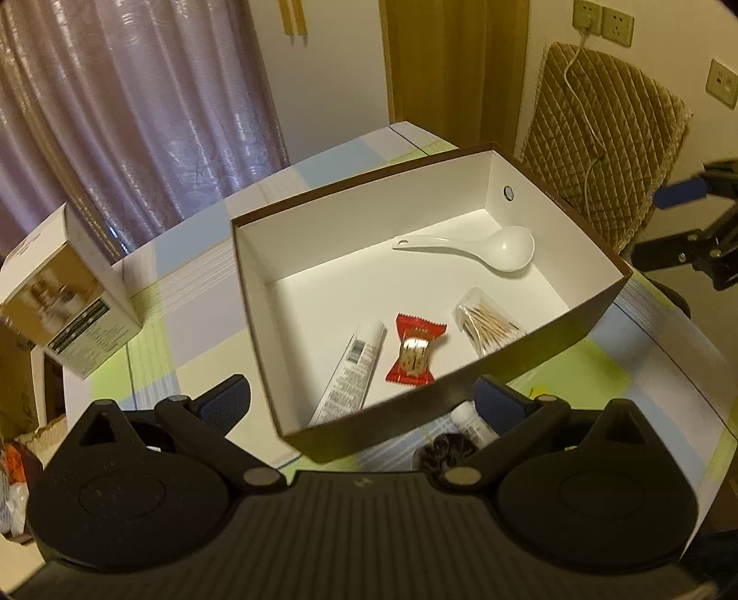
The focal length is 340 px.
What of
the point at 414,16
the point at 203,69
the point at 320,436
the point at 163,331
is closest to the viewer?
the point at 320,436

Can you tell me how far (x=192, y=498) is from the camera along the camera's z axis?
0.160ft

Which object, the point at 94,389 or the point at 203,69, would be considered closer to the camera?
the point at 94,389

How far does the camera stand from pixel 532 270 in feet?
1.34

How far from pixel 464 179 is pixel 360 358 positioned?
0.885 ft

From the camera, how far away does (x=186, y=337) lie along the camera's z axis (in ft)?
1.32

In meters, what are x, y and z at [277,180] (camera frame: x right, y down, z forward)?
(-0.156, -0.207, 0.590)

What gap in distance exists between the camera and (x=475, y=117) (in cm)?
80.3

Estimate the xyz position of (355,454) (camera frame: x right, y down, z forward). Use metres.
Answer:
(-0.007, 0.154, 0.307)

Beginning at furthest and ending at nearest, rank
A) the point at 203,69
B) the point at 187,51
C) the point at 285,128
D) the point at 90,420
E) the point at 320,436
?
the point at 285,128
the point at 203,69
the point at 187,51
the point at 320,436
the point at 90,420

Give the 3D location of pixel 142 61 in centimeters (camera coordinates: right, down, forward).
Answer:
(-79.7, -84.3, 83.2)

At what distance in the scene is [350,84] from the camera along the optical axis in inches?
28.42

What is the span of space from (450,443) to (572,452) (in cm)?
23.5

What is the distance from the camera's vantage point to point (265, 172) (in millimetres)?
1489

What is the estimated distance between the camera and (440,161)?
0.39 meters

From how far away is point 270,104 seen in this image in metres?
1.25

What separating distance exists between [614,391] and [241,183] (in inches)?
61.42

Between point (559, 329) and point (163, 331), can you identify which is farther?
point (163, 331)

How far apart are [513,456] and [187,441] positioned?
76 millimetres

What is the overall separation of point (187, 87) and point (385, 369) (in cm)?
129.3

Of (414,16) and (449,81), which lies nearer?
(414,16)

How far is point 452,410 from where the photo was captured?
315 millimetres

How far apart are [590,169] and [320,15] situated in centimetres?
78.5
